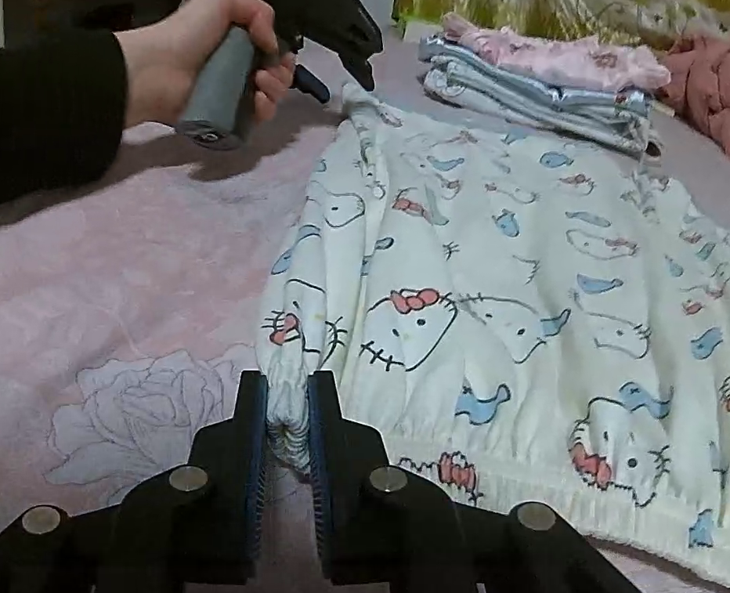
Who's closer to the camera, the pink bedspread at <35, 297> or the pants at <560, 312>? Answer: the pink bedspread
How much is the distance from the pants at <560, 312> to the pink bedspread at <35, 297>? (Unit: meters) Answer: approx. 0.214 m
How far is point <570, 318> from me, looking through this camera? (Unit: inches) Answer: approx. 7.5 in
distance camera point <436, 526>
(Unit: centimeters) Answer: approx. 6.9 cm
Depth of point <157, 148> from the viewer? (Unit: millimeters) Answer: approx. 285 mm
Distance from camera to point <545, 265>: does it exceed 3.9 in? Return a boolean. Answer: true
